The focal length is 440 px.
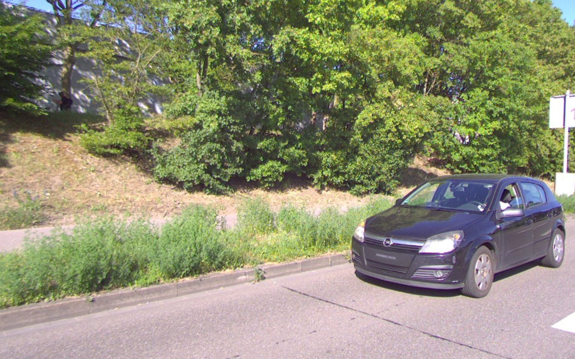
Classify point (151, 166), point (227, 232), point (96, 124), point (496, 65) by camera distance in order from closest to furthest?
point (227, 232)
point (151, 166)
point (96, 124)
point (496, 65)

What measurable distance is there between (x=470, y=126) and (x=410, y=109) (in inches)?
233

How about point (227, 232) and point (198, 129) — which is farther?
point (198, 129)

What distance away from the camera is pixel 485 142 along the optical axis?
21073 millimetres

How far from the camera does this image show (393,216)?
19.8 ft

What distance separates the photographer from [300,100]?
1233cm

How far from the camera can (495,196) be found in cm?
613

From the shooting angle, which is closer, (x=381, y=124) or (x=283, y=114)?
(x=283, y=114)

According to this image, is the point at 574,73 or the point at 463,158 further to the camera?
the point at 574,73

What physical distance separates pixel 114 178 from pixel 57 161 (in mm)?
1366

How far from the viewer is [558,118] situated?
17.0m

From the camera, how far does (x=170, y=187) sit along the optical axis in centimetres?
1125

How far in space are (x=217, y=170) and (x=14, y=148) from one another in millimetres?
4794

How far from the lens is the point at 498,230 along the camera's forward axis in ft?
18.5

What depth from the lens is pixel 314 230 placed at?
7.07 m

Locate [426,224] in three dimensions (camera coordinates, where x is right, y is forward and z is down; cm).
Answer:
(174, 561, 54)

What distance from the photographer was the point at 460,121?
20.6 m

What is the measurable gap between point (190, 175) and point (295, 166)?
11.6 feet

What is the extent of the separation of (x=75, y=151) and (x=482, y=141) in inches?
663

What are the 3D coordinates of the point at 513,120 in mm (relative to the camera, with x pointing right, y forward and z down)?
(9955, 19598, -2524)

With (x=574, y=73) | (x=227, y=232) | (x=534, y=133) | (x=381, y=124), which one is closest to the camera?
(x=227, y=232)

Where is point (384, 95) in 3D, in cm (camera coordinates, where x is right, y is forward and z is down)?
(318, 1445, -264)

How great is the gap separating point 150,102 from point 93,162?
2575 cm
